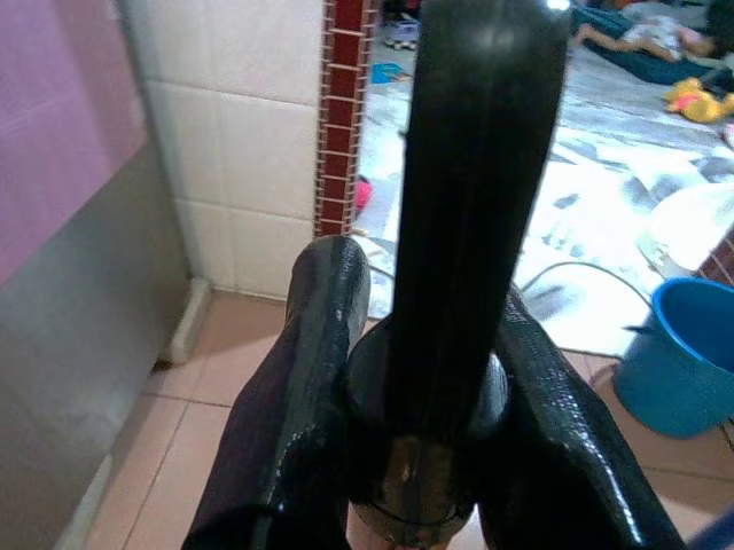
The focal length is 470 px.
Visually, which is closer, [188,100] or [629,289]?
[188,100]

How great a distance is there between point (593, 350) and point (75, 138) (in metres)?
1.072

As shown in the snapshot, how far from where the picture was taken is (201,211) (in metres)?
0.933

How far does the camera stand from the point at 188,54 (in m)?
0.720

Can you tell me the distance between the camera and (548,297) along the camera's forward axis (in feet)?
3.923

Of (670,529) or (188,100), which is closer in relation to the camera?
(670,529)

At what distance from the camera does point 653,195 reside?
64.34 inches

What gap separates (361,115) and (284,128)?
0.134m

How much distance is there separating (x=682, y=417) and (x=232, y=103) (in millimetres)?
1001

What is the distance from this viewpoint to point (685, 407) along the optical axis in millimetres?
869

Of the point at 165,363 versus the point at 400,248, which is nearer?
the point at 400,248

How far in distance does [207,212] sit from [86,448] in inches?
18.23

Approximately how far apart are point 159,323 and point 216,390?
16.5cm

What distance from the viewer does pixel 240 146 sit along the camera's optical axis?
2.692ft

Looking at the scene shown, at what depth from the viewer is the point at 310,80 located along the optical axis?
0.724 metres

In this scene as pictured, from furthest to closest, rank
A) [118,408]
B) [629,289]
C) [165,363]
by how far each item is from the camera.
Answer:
1. [629,289]
2. [165,363]
3. [118,408]

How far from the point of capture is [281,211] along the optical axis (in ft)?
2.971

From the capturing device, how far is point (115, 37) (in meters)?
0.591

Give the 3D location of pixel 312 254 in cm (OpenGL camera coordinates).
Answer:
(-1.2, 0.4, -9.5)

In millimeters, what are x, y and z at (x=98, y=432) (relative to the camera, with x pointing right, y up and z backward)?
(-417, -243, -708)

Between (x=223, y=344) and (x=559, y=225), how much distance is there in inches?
41.22

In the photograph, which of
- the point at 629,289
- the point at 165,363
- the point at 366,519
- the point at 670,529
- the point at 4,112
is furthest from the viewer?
the point at 629,289

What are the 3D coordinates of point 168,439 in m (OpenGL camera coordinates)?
(-0.362, -0.295, -0.826)
